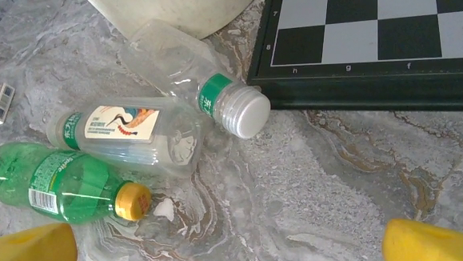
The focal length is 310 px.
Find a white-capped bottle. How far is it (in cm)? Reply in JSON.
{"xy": [176, 62], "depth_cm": 27.6}
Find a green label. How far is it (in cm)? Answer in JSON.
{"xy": [210, 92], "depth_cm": 25.7}
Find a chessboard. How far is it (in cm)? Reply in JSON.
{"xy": [372, 8], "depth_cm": 24.9}
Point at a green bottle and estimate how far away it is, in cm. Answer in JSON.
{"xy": [68, 186], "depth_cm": 25.4}
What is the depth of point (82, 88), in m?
0.399
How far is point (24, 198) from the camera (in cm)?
26.8
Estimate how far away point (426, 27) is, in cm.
22.3
